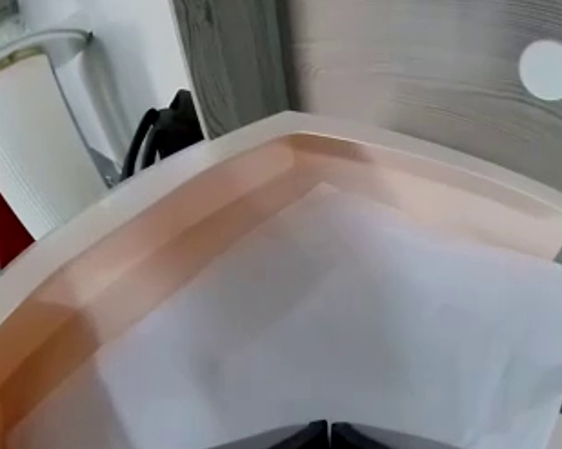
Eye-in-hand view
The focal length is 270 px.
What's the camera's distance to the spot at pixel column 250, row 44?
About 13.1 in
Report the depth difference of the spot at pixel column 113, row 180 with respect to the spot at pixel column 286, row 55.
About 53.5 in
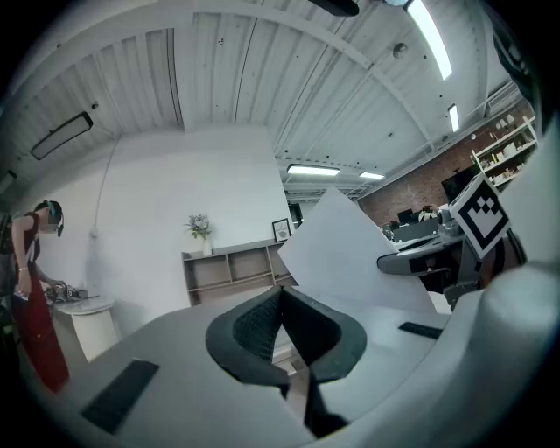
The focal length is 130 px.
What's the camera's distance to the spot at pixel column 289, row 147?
About 92.1 in
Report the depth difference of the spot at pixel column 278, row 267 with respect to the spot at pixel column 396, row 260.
About 40.5 in
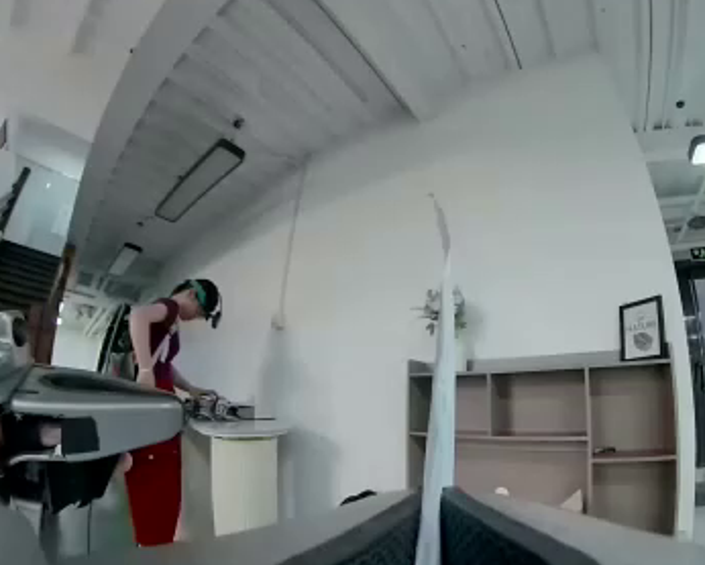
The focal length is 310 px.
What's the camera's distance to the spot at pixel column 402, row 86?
About 61.5 in
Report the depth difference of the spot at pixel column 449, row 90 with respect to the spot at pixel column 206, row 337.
About -37.5 in
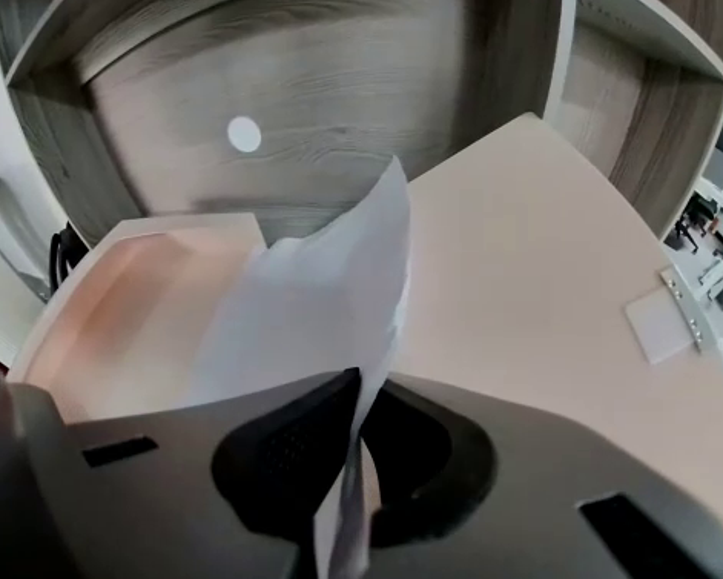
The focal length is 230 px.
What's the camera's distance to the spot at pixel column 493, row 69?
About 6.1 in
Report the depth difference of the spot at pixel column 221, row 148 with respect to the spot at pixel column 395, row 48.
About 3.8 in
